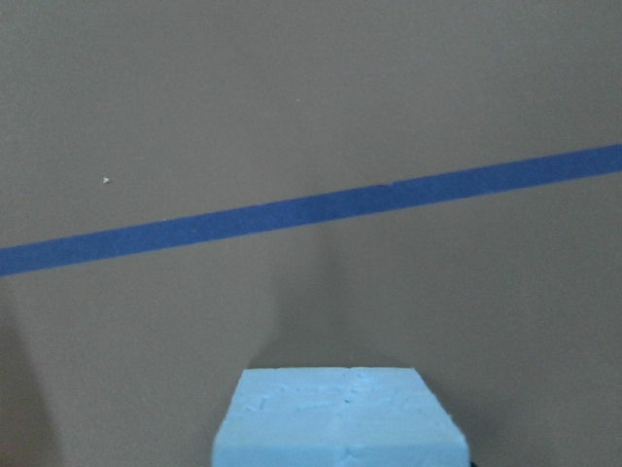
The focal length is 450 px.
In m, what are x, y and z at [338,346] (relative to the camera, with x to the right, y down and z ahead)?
(0.010, 0.040, 0.161)

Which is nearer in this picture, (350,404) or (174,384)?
(350,404)

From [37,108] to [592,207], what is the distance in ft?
0.659

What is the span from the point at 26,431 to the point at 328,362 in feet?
0.366

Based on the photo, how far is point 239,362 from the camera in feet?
0.528

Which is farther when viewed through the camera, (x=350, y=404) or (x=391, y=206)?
(x=391, y=206)

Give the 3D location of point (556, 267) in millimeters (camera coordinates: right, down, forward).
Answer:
(88, 11, 162)

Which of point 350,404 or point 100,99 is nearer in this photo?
point 350,404

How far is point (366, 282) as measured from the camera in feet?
0.529

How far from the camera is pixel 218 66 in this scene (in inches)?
6.26

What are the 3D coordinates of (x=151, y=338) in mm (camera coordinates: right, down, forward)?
(-57, 37, 161)

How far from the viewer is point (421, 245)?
161 millimetres

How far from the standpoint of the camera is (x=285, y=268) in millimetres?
161

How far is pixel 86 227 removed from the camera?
0.160 meters

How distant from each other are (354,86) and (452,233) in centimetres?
6.3

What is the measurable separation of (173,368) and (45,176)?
0.268 ft

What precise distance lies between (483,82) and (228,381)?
140mm

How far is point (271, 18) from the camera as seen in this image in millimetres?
159

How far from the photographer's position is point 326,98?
6.28 inches

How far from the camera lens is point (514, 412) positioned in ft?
0.534

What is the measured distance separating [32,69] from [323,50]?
0.103 metres
